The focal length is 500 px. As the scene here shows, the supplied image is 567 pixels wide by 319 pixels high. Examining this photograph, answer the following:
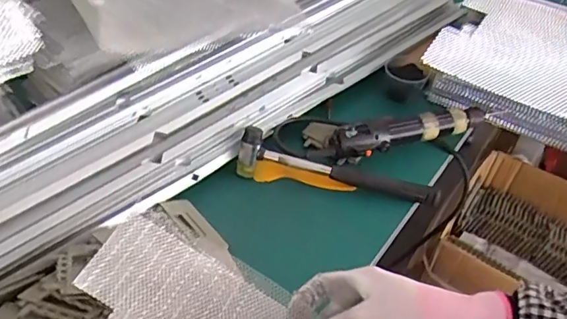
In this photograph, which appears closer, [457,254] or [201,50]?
[201,50]

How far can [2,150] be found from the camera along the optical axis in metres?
0.521

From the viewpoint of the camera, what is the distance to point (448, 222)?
2.372 feet

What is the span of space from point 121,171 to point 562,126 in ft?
1.825

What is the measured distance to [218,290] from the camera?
1.544 feet

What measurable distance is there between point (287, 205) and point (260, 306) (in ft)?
0.607

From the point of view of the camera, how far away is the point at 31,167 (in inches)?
21.31

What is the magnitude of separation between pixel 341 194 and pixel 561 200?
42.8 cm

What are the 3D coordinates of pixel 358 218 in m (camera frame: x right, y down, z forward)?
(0.096, 0.075, 0.632)

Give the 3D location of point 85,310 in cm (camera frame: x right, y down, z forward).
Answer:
(-17.2, 13.1, 43.0)

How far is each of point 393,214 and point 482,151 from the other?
88.2 cm

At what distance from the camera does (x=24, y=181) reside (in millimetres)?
536

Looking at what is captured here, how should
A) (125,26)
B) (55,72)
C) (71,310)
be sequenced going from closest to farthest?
(71,310) → (125,26) → (55,72)

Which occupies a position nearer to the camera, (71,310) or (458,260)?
(71,310)

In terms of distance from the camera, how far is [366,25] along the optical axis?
0.711 metres

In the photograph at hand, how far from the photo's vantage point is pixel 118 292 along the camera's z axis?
432 millimetres

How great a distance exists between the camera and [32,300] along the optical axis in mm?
436

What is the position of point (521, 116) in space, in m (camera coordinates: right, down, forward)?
(0.322, -0.058, 0.672)

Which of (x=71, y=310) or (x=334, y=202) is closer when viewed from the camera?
(x=71, y=310)

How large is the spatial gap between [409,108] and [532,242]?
0.307 meters

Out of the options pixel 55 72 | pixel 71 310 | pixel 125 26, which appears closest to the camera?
pixel 71 310

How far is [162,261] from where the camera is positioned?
0.462 meters

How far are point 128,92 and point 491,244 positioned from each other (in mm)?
622
